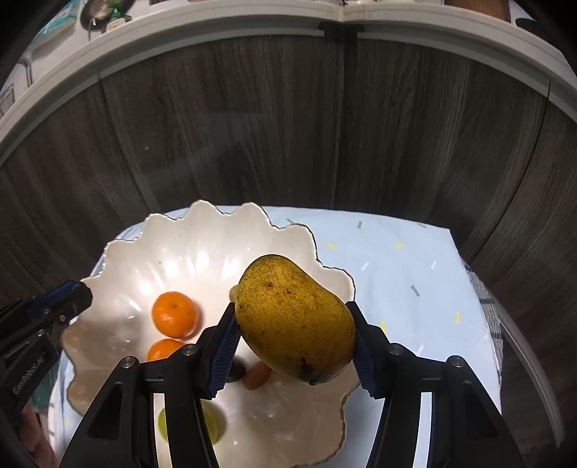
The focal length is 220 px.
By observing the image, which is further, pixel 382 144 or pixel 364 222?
pixel 382 144

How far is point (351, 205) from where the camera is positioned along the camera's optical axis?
0.542 metres

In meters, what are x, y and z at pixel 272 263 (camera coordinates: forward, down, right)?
(0.116, 0.008, -0.010)

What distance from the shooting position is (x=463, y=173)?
0.786 ft

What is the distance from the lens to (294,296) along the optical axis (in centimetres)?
9.6

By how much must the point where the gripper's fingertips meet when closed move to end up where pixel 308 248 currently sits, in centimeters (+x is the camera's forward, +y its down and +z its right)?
(6.5, -3.6, 1.4)

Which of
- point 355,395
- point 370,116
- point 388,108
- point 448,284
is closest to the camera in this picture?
point 355,395

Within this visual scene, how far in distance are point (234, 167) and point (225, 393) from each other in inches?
14.88

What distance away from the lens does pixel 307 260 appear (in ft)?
0.641

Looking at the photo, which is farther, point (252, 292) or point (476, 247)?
point (476, 247)

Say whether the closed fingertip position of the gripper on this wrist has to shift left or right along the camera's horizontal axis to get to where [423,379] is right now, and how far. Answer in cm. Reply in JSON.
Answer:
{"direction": "right", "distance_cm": 4.7}

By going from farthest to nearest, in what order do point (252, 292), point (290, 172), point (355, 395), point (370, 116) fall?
point (290, 172)
point (370, 116)
point (355, 395)
point (252, 292)

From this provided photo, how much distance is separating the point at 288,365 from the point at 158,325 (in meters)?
0.149

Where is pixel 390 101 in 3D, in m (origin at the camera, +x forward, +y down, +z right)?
(0.296, -0.254, 0.171)

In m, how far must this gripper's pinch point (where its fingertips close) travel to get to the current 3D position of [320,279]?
0.060

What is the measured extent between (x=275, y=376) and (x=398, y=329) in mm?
130

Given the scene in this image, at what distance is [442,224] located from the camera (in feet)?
1.030

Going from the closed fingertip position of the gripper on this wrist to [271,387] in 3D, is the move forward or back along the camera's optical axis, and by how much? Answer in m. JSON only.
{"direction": "forward", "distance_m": 0.035}

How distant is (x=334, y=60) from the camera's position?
319mm

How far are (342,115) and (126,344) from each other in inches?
21.72

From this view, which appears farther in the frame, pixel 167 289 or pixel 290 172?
pixel 290 172

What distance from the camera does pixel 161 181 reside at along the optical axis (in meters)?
0.340

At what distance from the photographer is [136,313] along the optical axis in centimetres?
20.1

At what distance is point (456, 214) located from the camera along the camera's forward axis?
281 mm

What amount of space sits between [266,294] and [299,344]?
0.028m

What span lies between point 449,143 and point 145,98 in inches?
18.23

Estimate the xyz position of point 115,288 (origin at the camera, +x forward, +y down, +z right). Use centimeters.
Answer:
(19.0, 4.6, -19.9)
